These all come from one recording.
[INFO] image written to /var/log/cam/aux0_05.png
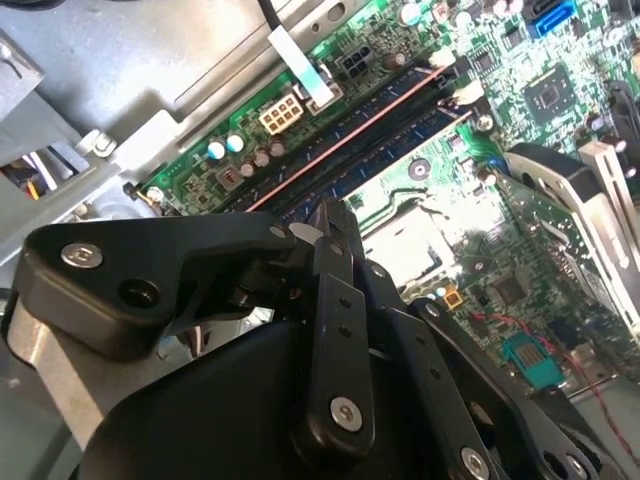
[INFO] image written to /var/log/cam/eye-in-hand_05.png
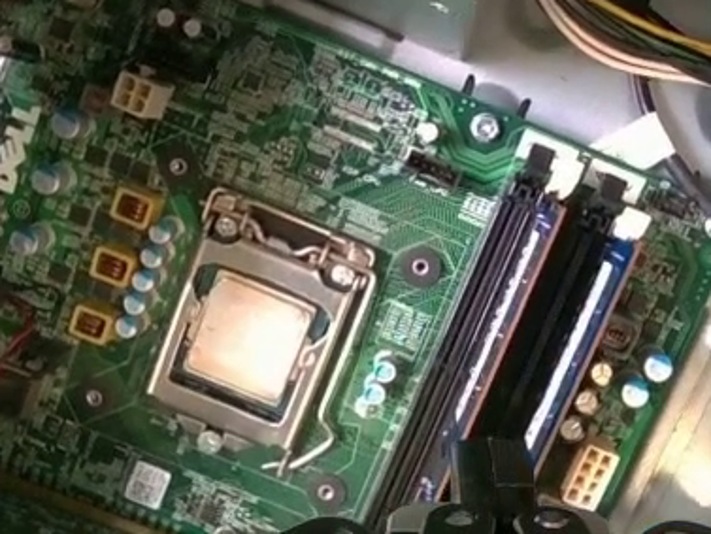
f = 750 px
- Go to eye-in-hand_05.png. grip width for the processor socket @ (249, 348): 2.0 inches
